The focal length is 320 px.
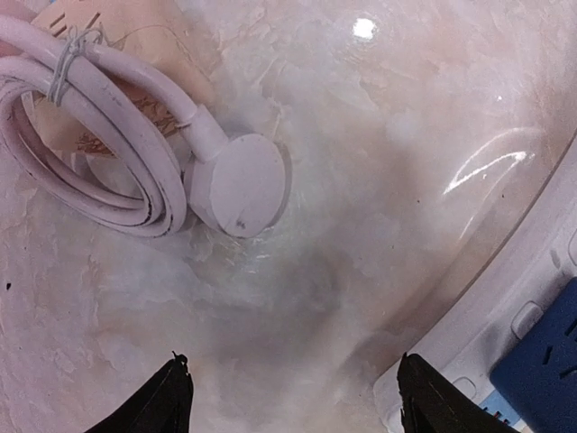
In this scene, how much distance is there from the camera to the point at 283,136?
132 mm

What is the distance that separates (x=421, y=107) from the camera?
0.127 m

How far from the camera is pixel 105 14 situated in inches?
2.94

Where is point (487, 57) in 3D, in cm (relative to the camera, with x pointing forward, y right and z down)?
(12.3, 9.8, -7.9)

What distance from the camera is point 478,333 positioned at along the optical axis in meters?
0.104

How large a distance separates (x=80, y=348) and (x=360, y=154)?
0.183 metres

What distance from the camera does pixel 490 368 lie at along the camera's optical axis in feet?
0.337

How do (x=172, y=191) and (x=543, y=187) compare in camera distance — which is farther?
(x=543, y=187)

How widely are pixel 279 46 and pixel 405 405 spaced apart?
5.89 inches

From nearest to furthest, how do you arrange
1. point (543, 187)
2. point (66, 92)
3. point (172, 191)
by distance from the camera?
point (66, 92) < point (172, 191) < point (543, 187)

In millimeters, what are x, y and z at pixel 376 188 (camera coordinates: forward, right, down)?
(131, 37, -12)

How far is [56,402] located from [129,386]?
79 millimetres

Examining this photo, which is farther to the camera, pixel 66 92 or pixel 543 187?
pixel 543 187

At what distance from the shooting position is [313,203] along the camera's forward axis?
13.3 cm

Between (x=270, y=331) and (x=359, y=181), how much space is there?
0.252 feet

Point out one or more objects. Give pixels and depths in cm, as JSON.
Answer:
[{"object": "round pale plug", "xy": [239, 185], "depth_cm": 10.1}]

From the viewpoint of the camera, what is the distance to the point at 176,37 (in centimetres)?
8.7

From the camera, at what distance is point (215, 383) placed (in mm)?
142
